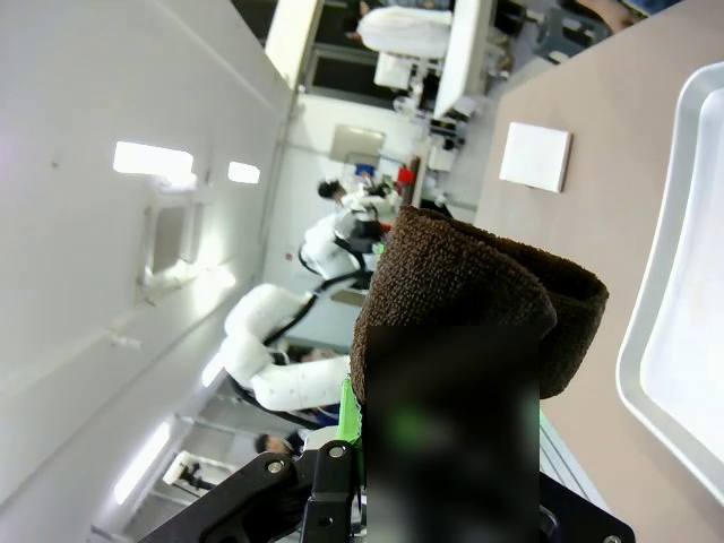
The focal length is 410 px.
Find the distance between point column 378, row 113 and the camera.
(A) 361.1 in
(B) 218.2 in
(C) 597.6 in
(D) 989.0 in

B

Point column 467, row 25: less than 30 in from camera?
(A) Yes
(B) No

B

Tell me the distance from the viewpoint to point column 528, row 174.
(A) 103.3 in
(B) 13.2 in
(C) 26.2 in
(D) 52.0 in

C

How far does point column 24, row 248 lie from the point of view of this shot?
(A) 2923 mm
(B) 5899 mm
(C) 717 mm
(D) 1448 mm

D

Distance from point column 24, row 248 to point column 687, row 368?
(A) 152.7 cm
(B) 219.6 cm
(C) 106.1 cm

B

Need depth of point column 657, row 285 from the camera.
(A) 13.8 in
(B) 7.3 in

A

